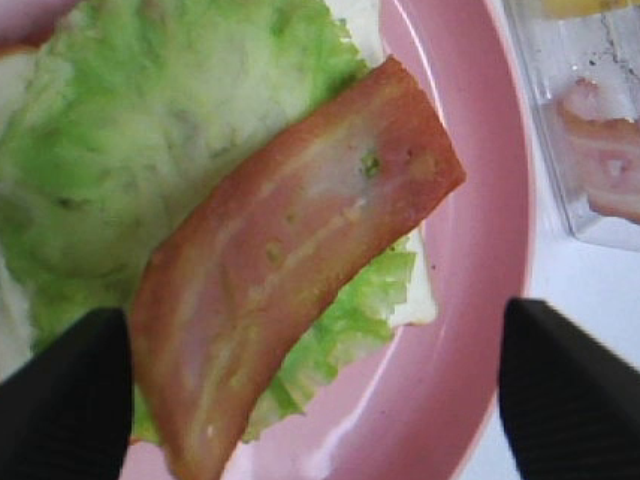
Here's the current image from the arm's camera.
the bacon strip at (x=259, y=260) lateral position vs fingertips (mm):
left: 11
axial distance tip to the bacon strip at (x=259, y=260) (mm):
50
